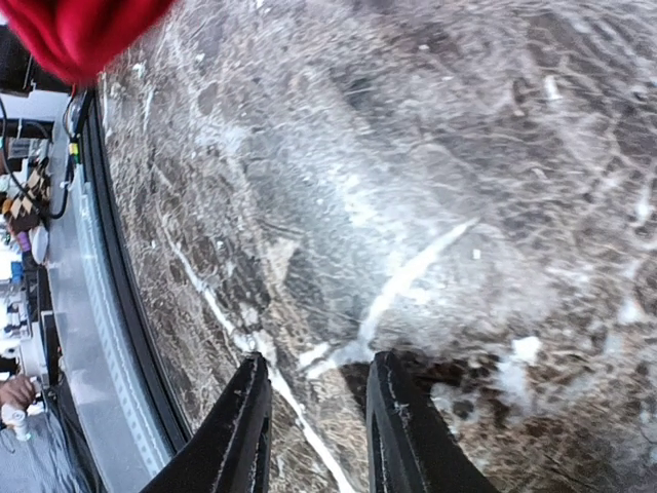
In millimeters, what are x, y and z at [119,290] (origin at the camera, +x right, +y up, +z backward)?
(-150, -32, -235)

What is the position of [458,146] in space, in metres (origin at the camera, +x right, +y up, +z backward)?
(0.033, 0.024, -0.076)

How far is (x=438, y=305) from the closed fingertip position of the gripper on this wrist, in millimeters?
32

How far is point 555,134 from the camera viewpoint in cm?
6.0

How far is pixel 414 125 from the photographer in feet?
0.271

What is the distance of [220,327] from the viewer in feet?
0.469

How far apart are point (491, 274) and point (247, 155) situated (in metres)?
0.093

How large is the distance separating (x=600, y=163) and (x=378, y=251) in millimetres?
59

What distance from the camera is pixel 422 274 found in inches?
3.29

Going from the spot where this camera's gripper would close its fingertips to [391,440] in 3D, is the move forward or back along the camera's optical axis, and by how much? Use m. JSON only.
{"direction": "back", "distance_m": 0.025}

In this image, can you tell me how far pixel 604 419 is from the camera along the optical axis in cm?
5.3

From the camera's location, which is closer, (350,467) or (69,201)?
(350,467)

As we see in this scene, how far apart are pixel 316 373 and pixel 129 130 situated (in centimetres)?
21.2

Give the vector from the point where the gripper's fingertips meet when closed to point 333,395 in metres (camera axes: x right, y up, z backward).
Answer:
(0.004, -0.017, -0.023)

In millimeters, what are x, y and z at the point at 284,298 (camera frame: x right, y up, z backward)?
(-11, -17, -116)

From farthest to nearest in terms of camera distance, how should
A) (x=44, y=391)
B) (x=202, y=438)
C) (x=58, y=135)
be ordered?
(x=44, y=391) → (x=58, y=135) → (x=202, y=438)

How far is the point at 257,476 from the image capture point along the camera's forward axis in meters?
0.064

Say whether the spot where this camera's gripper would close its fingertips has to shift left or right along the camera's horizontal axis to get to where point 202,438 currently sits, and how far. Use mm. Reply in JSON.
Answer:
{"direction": "left", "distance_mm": 20}

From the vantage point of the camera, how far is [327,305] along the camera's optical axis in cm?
10.4

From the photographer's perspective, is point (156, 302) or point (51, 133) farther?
point (51, 133)

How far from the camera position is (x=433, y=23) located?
76 mm

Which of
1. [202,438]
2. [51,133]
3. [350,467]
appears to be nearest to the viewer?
[202,438]

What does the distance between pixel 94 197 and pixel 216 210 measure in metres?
0.218

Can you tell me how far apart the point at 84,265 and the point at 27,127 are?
0.490 m

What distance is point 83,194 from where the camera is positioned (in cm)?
30.0

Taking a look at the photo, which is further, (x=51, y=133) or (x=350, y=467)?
(x=51, y=133)

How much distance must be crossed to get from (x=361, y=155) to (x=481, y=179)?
0.111 ft
